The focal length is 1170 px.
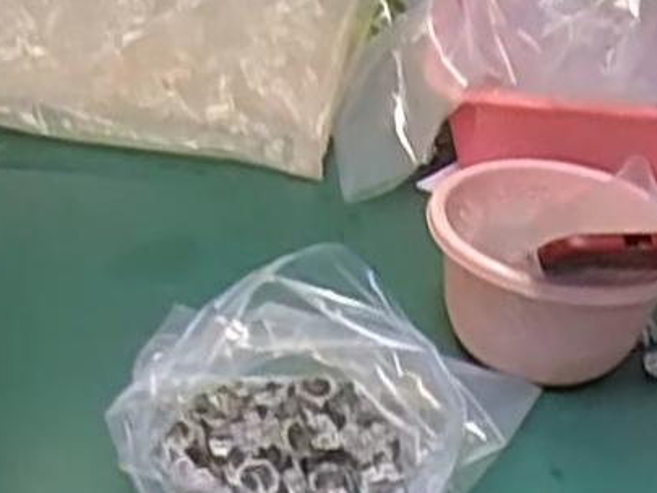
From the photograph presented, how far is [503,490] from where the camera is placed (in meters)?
0.59

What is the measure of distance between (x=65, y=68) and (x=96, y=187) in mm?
137

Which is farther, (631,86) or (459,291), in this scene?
(631,86)

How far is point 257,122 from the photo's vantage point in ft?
2.80

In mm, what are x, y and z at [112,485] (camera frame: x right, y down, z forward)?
(-103, 114, 561)

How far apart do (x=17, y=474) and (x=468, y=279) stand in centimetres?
25.4

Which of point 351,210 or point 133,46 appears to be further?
point 133,46

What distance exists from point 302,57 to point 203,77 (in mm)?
79

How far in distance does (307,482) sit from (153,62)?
43.8cm

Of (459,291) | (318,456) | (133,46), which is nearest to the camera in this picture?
(318,456)

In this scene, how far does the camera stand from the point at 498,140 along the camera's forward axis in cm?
81.0

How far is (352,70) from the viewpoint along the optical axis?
0.90 metres

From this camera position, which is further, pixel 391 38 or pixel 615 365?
pixel 391 38

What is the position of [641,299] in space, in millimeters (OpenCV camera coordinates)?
(168, 28, 619)

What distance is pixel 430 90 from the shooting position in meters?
0.83

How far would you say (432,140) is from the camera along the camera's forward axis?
0.84m

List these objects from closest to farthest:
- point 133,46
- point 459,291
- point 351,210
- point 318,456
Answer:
point 318,456 < point 459,291 < point 351,210 < point 133,46

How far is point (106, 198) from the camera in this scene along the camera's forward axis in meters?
0.81

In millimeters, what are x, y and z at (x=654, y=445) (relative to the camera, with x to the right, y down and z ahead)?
(179, 109, 634)

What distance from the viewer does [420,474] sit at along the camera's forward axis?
21.36 inches

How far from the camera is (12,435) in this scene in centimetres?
59.3

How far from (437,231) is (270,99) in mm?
256

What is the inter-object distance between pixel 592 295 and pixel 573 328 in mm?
26
